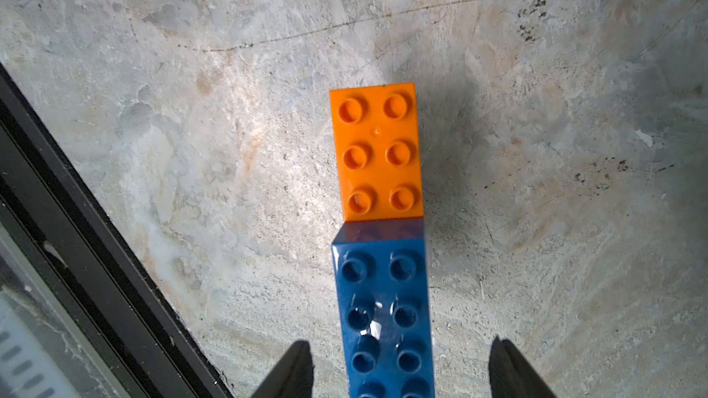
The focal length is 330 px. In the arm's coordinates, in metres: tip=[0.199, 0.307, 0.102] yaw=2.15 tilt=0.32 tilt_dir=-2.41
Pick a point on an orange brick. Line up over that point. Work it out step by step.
Orange brick: pixel (376, 111)
Where the gripper would land: (395, 323)
Gap right in the image ≈ -0.007 m
Gap up in the image ≈ 0.066 m
Image right, in the arm's axes = (cos(yaw), sin(yaw)) = (cos(2.15), sin(2.15)) = (-0.547, 0.837)
Image up, in the arm's axes = (-sin(yaw), cos(yaw)) = (-0.837, -0.547)
Move = gap right · image right + gap up · image up = -0.007 · (-0.547, 0.837) + 0.066 · (-0.837, -0.547) = (-0.051, -0.042) m
New position = tip + move = (0.199, 0.307) + (-0.051, -0.042) = (0.148, 0.265) m
Distance to move = √((-0.051)² + (-0.042)²) = 0.066 m
Lined up before the move (within 0.02 m)? 0.066 ≥ 0.02, so no
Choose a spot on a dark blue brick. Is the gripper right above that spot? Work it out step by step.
Dark blue brick: pixel (380, 260)
Where the gripper would land: (395, 323)
Gap right in the image ≈ -0.005 m
Gap up in the image ≈ 0.020 m
Image right, in the arm's axes = (cos(yaw), sin(yaw)) = (cos(2.15), sin(2.15)) = (-0.547, 0.837)
Image up, in the arm's axes = (-sin(yaw), cos(yaw)) = (-0.837, -0.547)
Move = gap right · image right + gap up · image up = -0.005 · (-0.547, 0.837) + 0.020 · (-0.837, -0.547) = (-0.014, -0.015) m
New position = tip + move = (0.199, 0.307) + (-0.014, -0.015) = (0.185, 0.292) m
Distance to move = √((-0.014)² + (-0.015)²) = 0.021 m
Lined up (within 0.02 m)? 0.021 ≥ 0.02, so no
